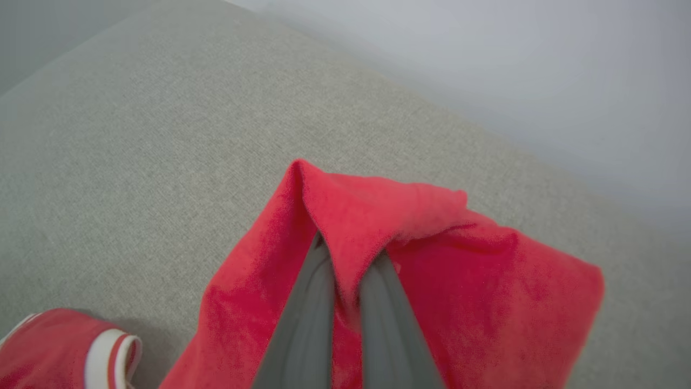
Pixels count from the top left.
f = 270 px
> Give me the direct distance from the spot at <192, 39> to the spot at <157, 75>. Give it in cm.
Best guess: 7.4 centimetres.
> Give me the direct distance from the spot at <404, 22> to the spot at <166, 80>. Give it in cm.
Best guess: 31.6 centimetres.
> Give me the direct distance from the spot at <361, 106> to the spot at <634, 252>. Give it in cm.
Best guess: 26.1 centimetres.
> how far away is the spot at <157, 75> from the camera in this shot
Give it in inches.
It's about 11.3 inches away.
